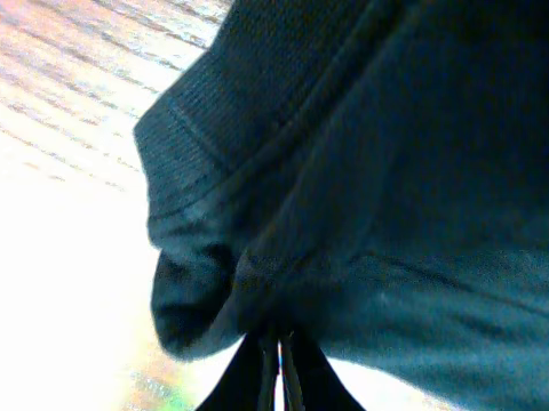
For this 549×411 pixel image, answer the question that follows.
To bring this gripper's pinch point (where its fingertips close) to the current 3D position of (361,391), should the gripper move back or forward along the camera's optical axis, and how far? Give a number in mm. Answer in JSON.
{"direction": "forward", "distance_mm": 19}

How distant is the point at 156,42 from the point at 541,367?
0.114m

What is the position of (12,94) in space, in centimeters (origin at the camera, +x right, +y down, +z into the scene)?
(-5.8, -2.5, 8.2)

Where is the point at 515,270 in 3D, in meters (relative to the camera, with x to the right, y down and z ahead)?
(0.051, 0.014, 0.077)

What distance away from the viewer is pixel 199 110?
2.97 inches

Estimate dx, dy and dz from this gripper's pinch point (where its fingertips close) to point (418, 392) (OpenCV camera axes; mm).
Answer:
(42, 21, 13)

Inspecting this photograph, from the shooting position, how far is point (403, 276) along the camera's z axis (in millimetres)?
84

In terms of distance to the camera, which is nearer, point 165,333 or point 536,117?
point 536,117

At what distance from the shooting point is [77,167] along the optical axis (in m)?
0.089

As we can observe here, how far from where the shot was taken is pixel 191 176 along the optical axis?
3.26 inches

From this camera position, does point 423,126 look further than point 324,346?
No

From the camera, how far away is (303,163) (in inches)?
2.95

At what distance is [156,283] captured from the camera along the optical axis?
99 millimetres

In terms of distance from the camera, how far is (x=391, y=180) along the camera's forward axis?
7.3 centimetres

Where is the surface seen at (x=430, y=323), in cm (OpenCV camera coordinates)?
(3.8, 2.9, 8.9)

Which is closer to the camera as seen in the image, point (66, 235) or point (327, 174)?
point (327, 174)

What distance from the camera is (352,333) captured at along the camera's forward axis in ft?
0.312

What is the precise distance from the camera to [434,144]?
0.221 feet

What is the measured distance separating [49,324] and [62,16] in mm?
101

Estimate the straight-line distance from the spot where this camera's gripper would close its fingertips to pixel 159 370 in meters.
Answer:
0.057

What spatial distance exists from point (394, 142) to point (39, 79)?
0.075 meters

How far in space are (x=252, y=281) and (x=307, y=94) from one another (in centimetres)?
4.4

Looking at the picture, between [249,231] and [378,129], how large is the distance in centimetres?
3.6

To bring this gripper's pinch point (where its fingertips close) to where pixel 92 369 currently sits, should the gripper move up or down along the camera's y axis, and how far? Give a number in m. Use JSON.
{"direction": "down", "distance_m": 0.027}
